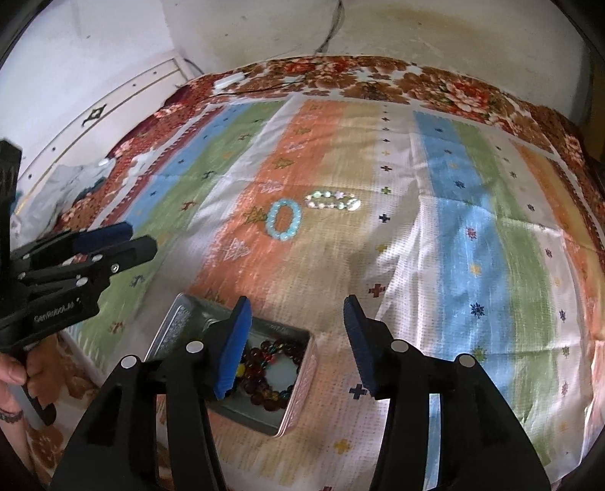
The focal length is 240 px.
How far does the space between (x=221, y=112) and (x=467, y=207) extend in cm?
74.8

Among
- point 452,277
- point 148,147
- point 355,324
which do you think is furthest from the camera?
point 148,147

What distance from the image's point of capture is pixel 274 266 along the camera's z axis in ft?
0.97

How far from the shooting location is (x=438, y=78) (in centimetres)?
59.5

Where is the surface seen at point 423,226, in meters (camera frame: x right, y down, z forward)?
(0.169, -0.027, 0.298)

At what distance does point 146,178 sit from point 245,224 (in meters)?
0.37

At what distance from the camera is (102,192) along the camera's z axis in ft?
1.60

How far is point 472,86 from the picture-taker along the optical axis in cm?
54.6

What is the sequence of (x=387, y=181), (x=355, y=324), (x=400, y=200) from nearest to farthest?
(x=355, y=324)
(x=400, y=200)
(x=387, y=181)

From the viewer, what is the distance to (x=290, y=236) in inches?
12.65

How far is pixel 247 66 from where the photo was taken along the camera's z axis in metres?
0.87

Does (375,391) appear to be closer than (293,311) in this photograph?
Yes

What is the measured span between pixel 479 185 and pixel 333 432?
17.79 inches

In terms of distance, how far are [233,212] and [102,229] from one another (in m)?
0.23

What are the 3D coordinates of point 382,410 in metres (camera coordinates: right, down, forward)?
(0.073, 0.150, 0.166)

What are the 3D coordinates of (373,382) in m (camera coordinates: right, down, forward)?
(0.024, 0.046, 0.067)

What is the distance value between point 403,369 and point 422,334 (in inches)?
7.37

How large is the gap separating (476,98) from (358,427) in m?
0.98

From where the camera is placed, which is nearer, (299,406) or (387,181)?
(299,406)

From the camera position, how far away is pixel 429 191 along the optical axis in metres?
0.34

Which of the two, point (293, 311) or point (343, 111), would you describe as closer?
point (293, 311)

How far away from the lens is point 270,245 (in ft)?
1.04

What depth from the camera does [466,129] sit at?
0.48m
